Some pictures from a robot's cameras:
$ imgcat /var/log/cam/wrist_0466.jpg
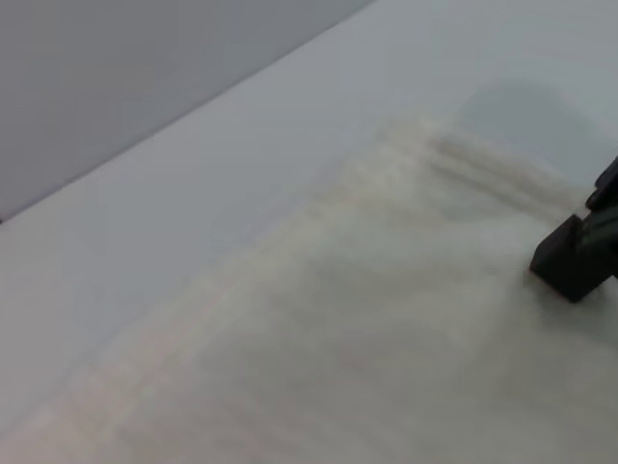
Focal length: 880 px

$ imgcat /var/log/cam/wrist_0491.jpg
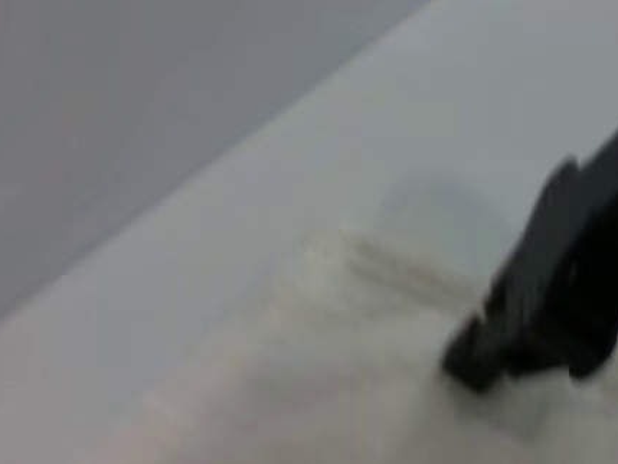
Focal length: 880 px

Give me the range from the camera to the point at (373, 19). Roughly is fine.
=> 50 cm.
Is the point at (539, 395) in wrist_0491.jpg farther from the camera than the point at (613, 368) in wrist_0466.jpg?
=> Yes.
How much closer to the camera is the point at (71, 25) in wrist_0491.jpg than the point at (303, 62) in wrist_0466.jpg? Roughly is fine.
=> 7 cm.
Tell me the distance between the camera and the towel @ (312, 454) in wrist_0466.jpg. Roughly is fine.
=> 25 cm.
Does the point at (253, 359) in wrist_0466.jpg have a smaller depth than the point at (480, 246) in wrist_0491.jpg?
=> Yes.
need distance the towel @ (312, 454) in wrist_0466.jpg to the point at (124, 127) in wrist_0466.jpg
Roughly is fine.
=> 17 cm.
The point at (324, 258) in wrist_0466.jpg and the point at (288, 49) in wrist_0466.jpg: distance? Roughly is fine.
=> 14 cm.
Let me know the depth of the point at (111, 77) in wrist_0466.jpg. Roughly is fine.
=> 35 cm.
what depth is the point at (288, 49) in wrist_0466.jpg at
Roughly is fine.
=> 42 cm.
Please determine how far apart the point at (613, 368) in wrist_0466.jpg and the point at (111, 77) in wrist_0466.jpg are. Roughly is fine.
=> 21 cm.
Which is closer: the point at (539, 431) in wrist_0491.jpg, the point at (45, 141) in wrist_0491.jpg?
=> The point at (539, 431) in wrist_0491.jpg.
